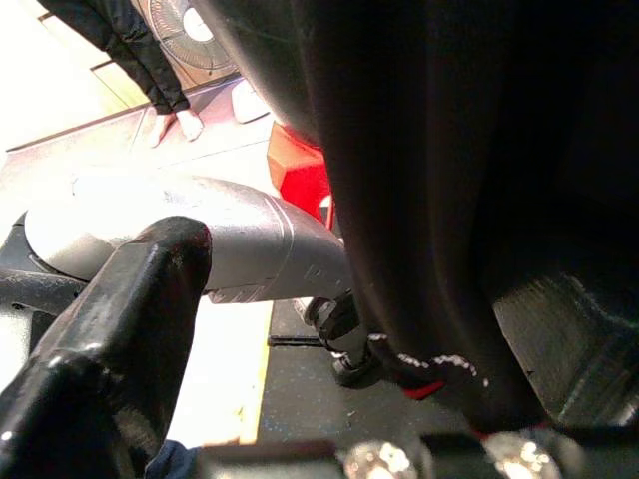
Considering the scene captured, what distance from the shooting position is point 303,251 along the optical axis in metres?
0.323

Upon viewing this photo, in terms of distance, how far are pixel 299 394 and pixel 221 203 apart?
674 millimetres

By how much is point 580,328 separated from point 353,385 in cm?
79.1

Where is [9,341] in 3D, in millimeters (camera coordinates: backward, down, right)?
(-225, 60, -173)

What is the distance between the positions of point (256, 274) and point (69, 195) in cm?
12.9

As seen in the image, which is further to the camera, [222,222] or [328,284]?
[328,284]

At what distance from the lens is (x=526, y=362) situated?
2.96 inches

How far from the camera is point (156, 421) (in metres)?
0.068

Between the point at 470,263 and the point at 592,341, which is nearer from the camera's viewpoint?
the point at 592,341

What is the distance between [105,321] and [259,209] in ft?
0.770

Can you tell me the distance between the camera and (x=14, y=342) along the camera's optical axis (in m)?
0.226

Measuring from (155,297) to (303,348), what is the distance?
33.22 inches

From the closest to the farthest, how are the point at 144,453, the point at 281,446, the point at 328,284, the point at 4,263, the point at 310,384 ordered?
the point at 281,446 → the point at 144,453 → the point at 4,263 → the point at 328,284 → the point at 310,384

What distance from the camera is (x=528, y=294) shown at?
0.251 ft

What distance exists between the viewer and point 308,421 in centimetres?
80.9

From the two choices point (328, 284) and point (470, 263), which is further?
point (328, 284)

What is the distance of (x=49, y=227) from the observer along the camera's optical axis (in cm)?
22.4

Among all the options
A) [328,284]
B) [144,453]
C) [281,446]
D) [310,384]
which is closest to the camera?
[281,446]

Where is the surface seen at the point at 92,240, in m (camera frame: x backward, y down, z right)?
(-0.221, 0.003, -0.125)

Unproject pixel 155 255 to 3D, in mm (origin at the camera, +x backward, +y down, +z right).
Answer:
(-71, 4, -29)

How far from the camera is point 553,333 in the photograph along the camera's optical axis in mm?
69

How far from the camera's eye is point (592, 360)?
6.2 cm

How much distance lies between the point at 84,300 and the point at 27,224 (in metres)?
0.216
